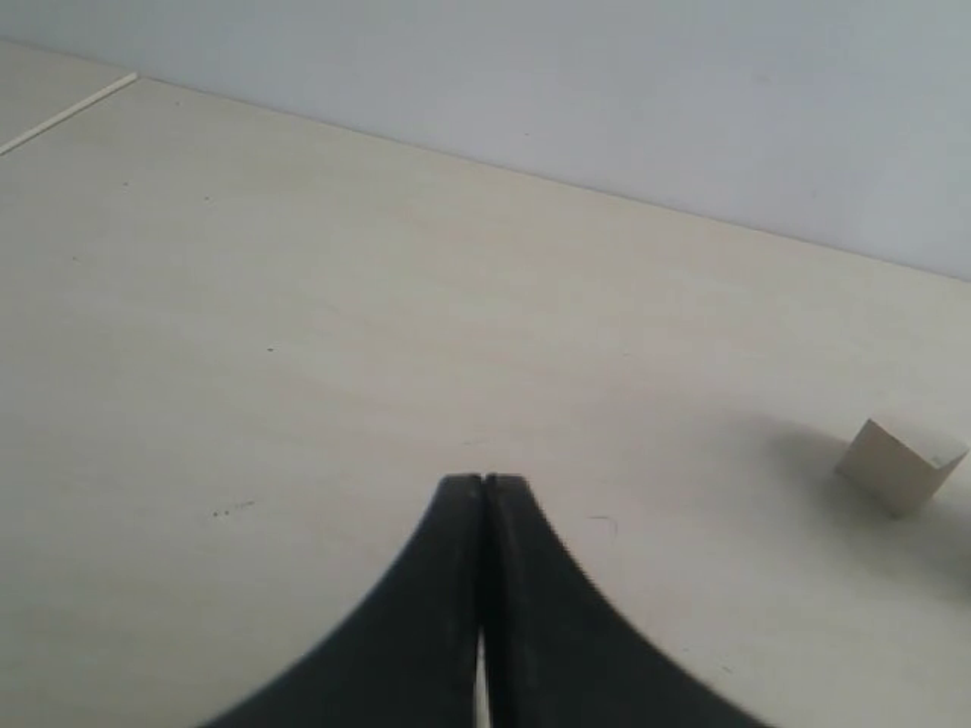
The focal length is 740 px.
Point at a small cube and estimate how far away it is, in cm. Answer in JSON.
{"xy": [903, 463], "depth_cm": 39.3}
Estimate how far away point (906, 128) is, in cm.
59.6
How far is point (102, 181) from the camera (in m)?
0.528
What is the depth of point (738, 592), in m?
0.342
